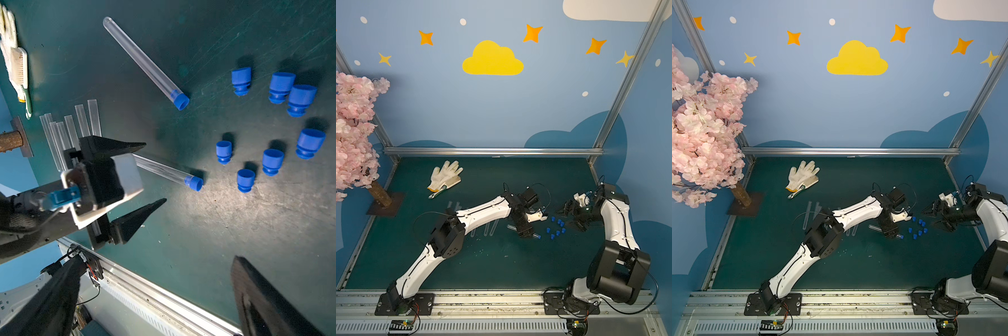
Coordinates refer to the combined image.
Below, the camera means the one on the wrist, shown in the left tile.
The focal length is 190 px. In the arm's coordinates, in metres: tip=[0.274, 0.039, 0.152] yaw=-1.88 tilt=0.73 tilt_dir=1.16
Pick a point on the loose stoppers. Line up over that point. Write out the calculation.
Loose stoppers: at (273, 161)
Where the gripper would land: (246, 174)
Offset right in the picture ≈ 0.020 m
Offset up in the picture ≈ 0.019 m
Picture right, in the arm's axes = (cos(yaw), sin(yaw)) = (cos(-1.88), sin(-1.88)) = (-0.304, -0.953)
Picture up, in the arm's axes = (-sin(yaw), cos(yaw)) = (0.953, -0.304)
Move = offset right × picture right + offset up × picture up = 0.020 × (-0.304, -0.953) + 0.019 × (0.953, -0.304) = (0.012, -0.025) m
New position = tip + move = (0.274, 0.039) + (0.012, -0.025) = (0.286, 0.014) m
Length of the move = √(0.012² + (-0.025)²) = 0.028 m
Lined up before the move (within 0.02 m)? 0.028 ≥ 0.02, so no
